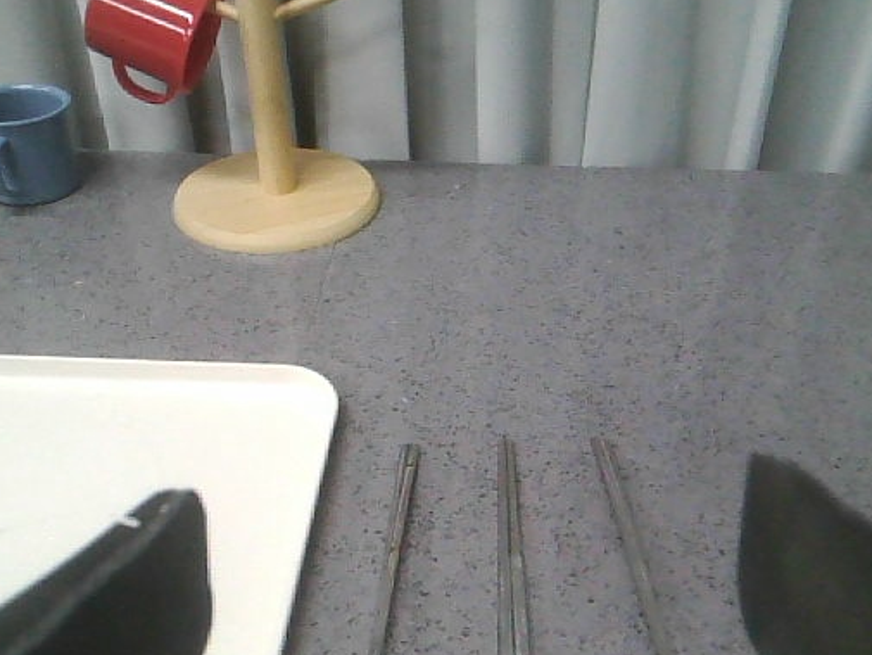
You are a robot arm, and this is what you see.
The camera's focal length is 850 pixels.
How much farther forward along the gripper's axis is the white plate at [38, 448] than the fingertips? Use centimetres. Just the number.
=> 27
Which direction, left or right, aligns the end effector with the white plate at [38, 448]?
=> left
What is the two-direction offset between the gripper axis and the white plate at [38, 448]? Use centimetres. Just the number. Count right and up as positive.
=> -21, -14
